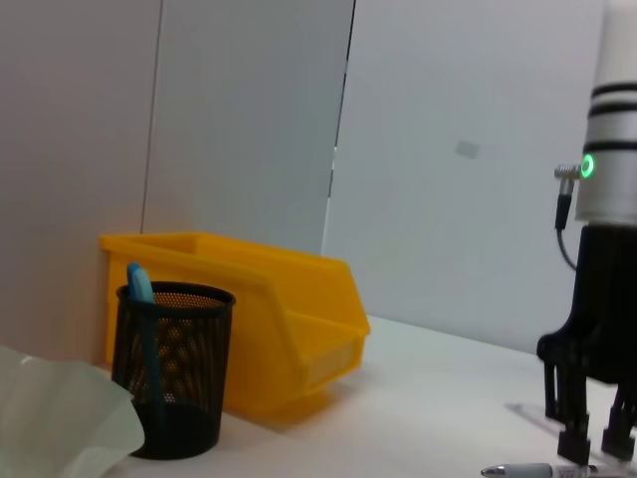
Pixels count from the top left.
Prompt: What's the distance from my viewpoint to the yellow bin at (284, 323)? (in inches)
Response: Around 18.3 in.

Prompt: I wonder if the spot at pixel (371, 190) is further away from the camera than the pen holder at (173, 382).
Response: yep

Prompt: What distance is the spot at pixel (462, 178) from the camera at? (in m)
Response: Estimated at 0.869 m.

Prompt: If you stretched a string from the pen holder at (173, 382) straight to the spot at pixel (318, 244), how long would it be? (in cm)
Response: Roughly 55.5 cm in a straight line.

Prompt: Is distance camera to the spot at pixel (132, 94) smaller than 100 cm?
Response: yep

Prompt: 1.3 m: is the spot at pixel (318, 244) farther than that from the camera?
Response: nope

